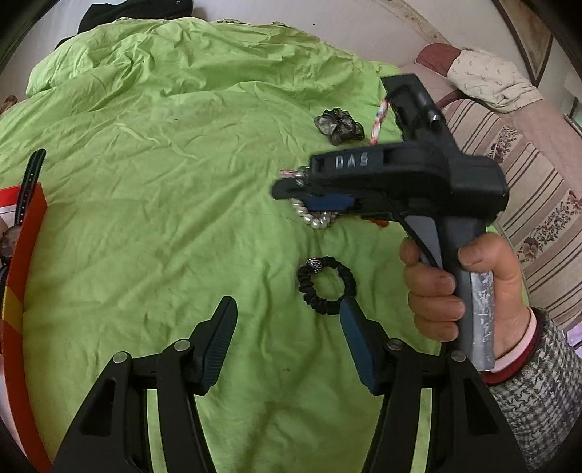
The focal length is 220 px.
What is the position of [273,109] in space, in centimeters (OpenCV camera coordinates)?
(-3.0, -25.7, 37.3)

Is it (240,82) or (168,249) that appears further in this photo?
(240,82)

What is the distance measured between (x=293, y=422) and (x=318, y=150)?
13.78 inches

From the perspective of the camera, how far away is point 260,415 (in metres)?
0.102

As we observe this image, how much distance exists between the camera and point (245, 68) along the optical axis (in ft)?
1.097

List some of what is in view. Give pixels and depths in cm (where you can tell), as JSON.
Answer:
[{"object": "dark strap", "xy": [31, 182]}, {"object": "green bedspread", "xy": [164, 164], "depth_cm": 20.2}]

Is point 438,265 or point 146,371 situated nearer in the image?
point 146,371

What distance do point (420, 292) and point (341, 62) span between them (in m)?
0.570

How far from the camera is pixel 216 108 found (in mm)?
308

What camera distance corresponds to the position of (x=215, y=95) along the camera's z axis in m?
0.314

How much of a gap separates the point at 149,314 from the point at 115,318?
26mm

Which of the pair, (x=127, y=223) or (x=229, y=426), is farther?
(x=127, y=223)

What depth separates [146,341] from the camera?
108mm

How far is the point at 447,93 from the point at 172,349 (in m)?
0.917

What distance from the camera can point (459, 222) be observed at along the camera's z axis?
106 millimetres

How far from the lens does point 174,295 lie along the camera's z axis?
13.4 cm

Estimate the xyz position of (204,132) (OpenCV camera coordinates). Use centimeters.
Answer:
(-11.5, -15.1, 26.2)

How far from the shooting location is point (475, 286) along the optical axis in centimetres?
9.8
